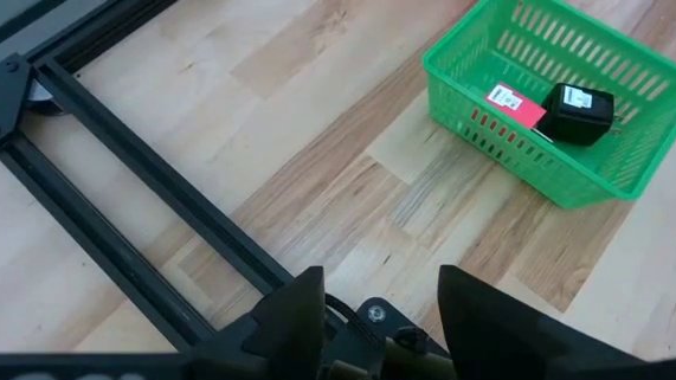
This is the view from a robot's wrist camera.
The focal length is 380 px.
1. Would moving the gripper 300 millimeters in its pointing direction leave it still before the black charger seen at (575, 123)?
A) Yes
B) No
B
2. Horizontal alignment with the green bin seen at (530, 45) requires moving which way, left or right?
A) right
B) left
A
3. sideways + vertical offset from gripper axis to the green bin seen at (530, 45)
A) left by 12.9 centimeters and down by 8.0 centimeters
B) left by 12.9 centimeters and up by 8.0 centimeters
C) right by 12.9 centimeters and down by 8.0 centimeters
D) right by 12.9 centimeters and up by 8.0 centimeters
D
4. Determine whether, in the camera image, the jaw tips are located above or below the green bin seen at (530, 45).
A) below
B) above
A
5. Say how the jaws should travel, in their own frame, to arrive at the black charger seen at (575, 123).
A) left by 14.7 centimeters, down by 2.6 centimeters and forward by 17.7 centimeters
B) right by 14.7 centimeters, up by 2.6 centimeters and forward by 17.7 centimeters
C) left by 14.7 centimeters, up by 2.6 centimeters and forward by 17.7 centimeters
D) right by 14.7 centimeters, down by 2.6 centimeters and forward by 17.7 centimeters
B
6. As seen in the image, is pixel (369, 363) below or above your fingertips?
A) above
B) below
B
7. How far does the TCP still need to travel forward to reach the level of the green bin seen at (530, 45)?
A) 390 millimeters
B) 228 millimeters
B
